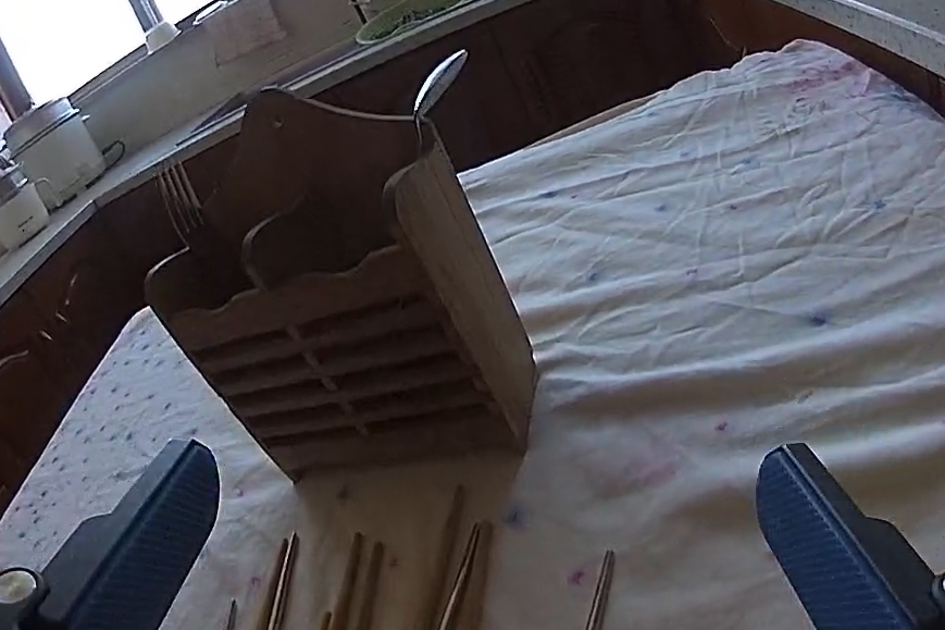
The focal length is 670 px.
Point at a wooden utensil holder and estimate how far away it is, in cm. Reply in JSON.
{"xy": [387, 359], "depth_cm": 28.1}
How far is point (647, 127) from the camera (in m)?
0.53
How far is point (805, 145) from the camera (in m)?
0.41
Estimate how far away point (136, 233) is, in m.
1.51
